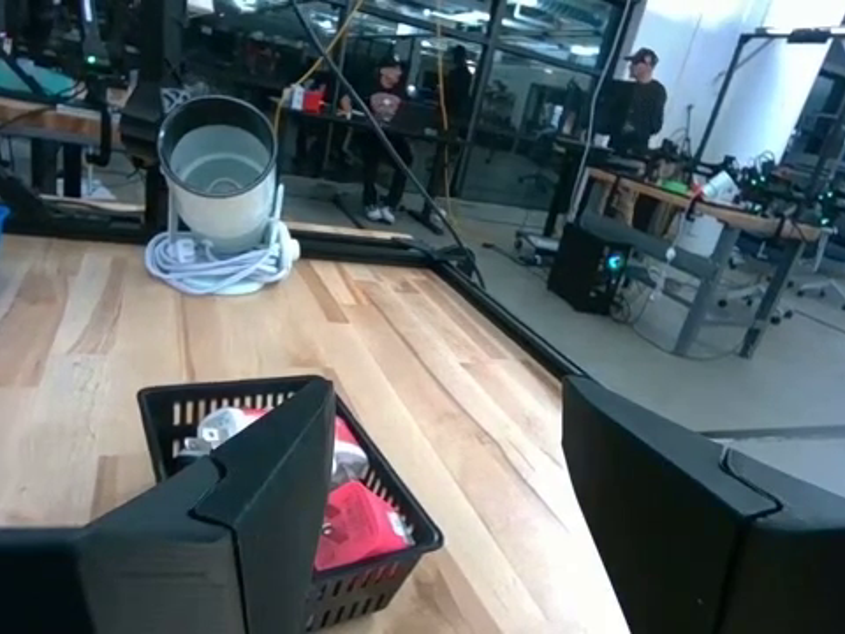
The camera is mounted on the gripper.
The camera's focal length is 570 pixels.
Question: Project the fingertip-to-basket at (356, 589) vector onto the approach axis: how long is it?
a. 9.9 cm
b. 5.6 cm
Answer: a. 9.9 cm

Question: sideways and vertical correction to aim the gripper at the basket at (356, 589)?
a. right by 3.3 cm / up by 14.7 cm
b. left by 3.3 cm / down by 14.7 cm
c. right by 3.3 cm / down by 14.7 cm
d. left by 3.3 cm / up by 14.7 cm
Answer: b. left by 3.3 cm / down by 14.7 cm

